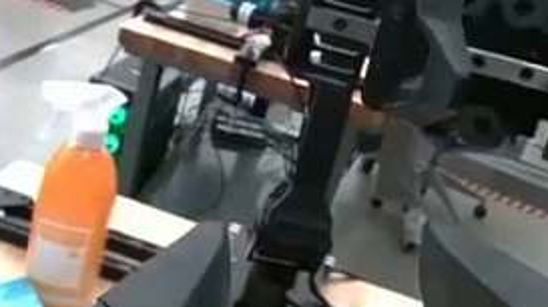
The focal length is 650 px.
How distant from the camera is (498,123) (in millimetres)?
284

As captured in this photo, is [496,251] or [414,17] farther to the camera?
[414,17]

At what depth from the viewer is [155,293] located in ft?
0.250

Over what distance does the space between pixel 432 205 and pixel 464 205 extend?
0.210 m

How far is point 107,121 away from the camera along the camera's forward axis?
0.636 metres

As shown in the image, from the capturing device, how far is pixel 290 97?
69.50 inches

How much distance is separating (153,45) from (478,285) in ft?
5.710

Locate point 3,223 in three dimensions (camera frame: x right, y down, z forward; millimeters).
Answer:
(-326, 84, 781)

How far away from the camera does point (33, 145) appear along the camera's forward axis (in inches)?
109.65

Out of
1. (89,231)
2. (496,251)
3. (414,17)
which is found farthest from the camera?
(89,231)

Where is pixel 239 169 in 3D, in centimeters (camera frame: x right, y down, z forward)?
(-14.6, 6.7, 279.0)

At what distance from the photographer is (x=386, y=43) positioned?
274 millimetres

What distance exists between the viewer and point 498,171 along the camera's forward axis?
3847mm

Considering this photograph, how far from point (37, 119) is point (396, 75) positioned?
2.965m

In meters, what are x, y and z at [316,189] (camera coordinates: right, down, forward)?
(0.046, 0.039, 0.708)

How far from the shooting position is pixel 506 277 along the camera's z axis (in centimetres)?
8.2

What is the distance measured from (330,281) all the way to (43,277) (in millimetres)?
381

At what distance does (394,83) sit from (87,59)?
3815 millimetres

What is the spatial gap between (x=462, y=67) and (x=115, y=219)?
71.2 centimetres

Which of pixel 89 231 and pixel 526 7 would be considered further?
pixel 89 231

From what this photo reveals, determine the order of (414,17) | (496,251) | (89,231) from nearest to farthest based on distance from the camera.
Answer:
(496,251), (414,17), (89,231)

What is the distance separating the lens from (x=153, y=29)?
181.2cm
